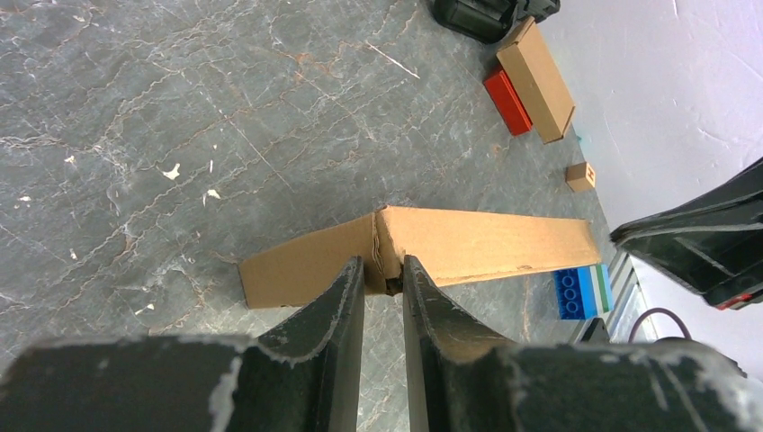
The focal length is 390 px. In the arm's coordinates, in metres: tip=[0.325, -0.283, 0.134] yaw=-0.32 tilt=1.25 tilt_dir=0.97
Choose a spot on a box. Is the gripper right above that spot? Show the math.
Box: at (472, 247)
Going straight down, the gripper lands at: (382, 265)
Error right in the image ≈ 0.048 m
Error up in the image ≈ 0.012 m
Image right, in the arm's axes = (cos(yaw), sin(yaw)) = (cos(-0.32), sin(-0.32)) = (0.949, -0.315)
Image up, in the arm's axes = (-sin(yaw), cos(yaw)) = (0.315, 0.949)
Move = error right × image right + error up × image up = 0.048 × (0.949, -0.315) + 0.012 × (0.315, 0.949) = (0.049, -0.004) m
Goal = tip + move = (0.325, -0.283) + (0.049, -0.004) = (0.374, -0.287) m
Distance to move = √(0.049² + (-0.004)²) = 0.049 m
Lined up (within 0.02 m)? 0.049 ≥ 0.02, so no
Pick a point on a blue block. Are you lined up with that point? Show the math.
Blue block: at (584, 303)
Going straight down, the gripper lands at: (382, 265)
Error right in the image ≈ 0.404 m
Error up in the image ≈ -0.001 m
Image right, in the arm's axes = (cos(yaw), sin(yaw)) = (cos(-0.32), sin(-0.32)) = (0.949, -0.315)
Image up, in the arm's axes = (-sin(yaw), cos(yaw)) = (0.315, 0.949)
Move = error right × image right + error up × image up = 0.404 × (0.949, -0.315) + (-0.001) × (0.315, 0.949) = (0.383, -0.128) m
Goal = tip + move = (0.325, -0.283) + (0.383, -0.128) = (0.708, -0.411) m
Distance to move = √(0.383² + (-0.128)²) = 0.404 m
Lined up (within 0.02 m)? 0.404 ≥ 0.02, so no
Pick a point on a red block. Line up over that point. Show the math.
Red block: at (501, 92)
Going straight down, the gripper lands at: (382, 265)
Error right in the image ≈ 0.274 m
Error up in the image ≈ 0.244 m
Image right, in the arm's axes = (cos(yaw), sin(yaw)) = (cos(-0.32), sin(-0.32)) = (0.949, -0.315)
Image up, in the arm's axes = (-sin(yaw), cos(yaw)) = (0.315, 0.949)
Move = error right × image right + error up × image up = 0.274 × (0.949, -0.315) + 0.244 × (0.315, 0.949) = (0.337, 0.145) m
Goal = tip + move = (0.325, -0.283) + (0.337, 0.145) = (0.662, -0.138) m
Distance to move = √(0.337² + 0.145²) = 0.367 m
Lined up to begin with (within 0.02 m)? 0.367 ≥ 0.02, so no
